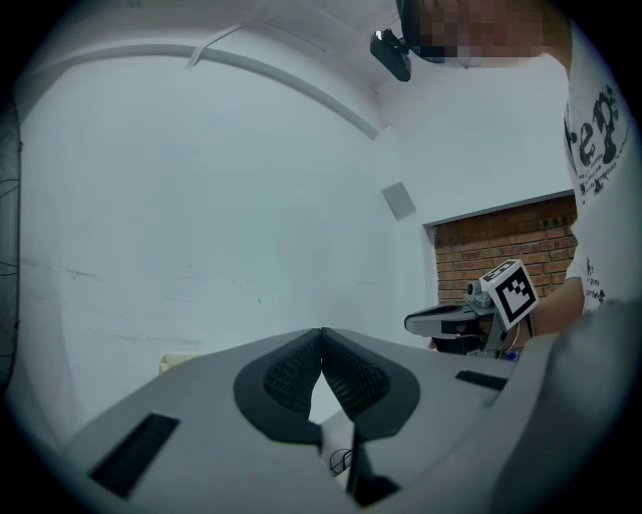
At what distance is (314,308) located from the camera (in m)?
0.544

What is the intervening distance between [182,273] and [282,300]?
0.310 metres

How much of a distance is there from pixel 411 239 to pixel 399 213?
8.03 inches

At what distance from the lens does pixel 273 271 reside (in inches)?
18.75

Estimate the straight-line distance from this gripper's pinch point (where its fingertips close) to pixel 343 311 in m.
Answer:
0.550

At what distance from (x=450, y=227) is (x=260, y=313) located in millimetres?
1253

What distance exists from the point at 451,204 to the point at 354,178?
25.07 inches

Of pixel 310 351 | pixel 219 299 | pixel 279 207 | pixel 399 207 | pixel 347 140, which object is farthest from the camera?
pixel 399 207

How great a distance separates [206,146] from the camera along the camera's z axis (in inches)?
14.83

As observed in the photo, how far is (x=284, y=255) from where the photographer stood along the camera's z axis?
505mm

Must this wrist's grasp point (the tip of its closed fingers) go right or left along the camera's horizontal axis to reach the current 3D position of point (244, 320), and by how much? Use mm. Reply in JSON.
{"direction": "left", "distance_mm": 237}

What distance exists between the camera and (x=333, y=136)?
0.749 meters

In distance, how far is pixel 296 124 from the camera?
605 millimetres

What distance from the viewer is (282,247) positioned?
0.505 metres

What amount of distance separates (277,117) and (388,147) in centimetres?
82.3

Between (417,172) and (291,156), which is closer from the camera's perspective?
(291,156)

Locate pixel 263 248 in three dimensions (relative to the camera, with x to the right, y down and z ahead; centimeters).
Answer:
(-18.5, -2.5, 46.7)

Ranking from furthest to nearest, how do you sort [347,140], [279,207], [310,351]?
[347,140]
[279,207]
[310,351]

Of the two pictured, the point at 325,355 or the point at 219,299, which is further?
the point at 219,299

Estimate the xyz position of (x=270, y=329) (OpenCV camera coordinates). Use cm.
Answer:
(-16.2, 23.5, 44.3)

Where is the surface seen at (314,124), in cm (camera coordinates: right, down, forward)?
(-3.6, -72.1, 67.6)

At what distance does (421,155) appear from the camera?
87.9 cm

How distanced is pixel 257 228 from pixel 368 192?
2.272ft

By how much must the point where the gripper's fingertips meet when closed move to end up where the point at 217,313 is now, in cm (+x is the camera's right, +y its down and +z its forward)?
(-30.1, 10.9, 25.4)

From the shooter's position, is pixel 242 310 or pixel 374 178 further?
pixel 374 178

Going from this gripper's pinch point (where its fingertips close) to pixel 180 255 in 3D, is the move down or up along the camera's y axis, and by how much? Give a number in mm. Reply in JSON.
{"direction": "up", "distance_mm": 56}

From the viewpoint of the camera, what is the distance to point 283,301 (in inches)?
18.98
